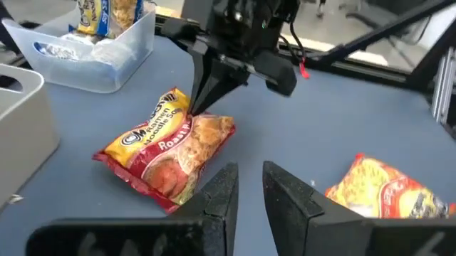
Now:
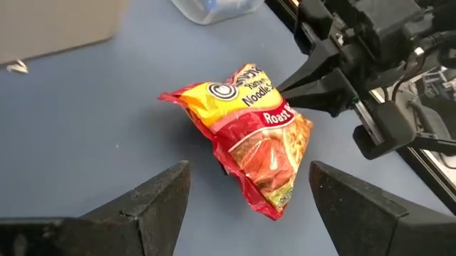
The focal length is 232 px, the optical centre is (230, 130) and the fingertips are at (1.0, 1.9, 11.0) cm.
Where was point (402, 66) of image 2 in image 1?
[248, 27]
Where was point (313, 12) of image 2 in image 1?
[172, 31]
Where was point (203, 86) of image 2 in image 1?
[118, 140]
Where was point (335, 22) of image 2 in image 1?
[194, 24]
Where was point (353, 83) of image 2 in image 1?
[236, 57]
